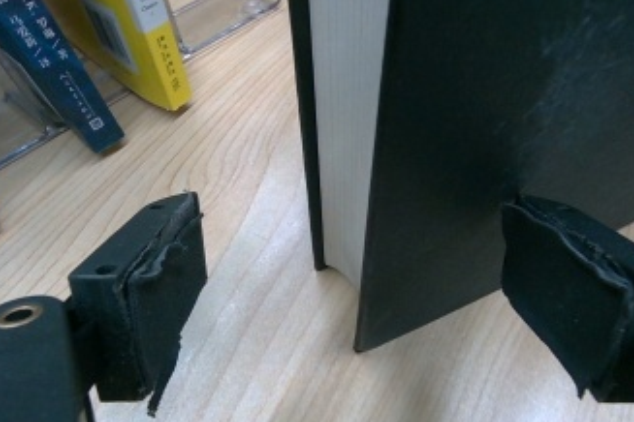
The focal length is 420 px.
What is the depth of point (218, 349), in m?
0.138
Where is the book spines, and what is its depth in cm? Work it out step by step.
Pixel: (61, 70)
Edges: (32, 78), (71, 49)
Size in pixels = √((71 - 32)² + (78 - 49)²) = 49 px
Actual size ≈ 1.9 cm
Distance from the camera = focal length · actual size / size in pixels = 420 · 1.9 / 49 = 16.3 cm
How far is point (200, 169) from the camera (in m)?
0.187
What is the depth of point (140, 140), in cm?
19.9
